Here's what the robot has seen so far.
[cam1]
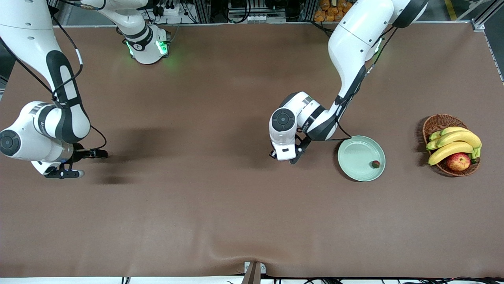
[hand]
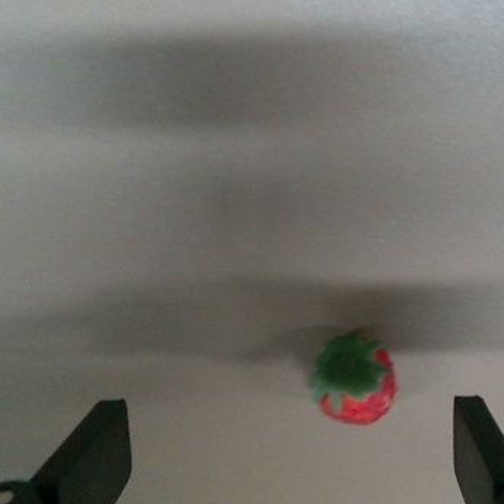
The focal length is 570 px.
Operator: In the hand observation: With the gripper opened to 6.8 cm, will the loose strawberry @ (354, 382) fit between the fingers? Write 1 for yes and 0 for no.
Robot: 1
